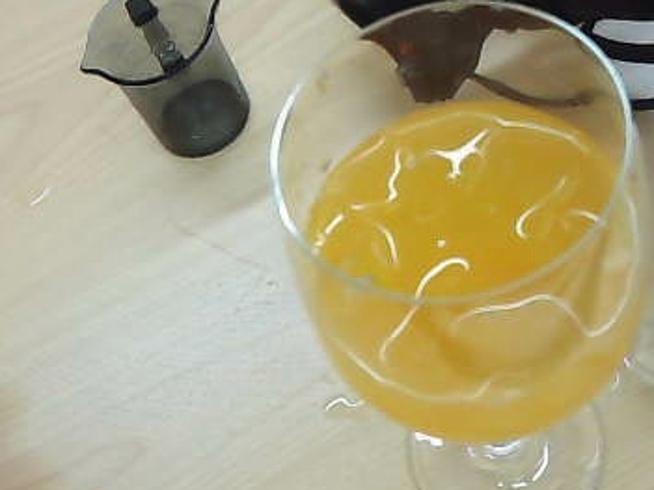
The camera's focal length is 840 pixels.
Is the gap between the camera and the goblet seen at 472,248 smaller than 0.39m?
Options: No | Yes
Yes

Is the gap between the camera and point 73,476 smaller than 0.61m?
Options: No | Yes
Yes

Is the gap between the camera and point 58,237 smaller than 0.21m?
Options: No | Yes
No

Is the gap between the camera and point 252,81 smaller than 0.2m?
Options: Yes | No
No

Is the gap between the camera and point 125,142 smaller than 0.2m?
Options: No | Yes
No

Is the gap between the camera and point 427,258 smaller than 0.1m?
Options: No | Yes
No

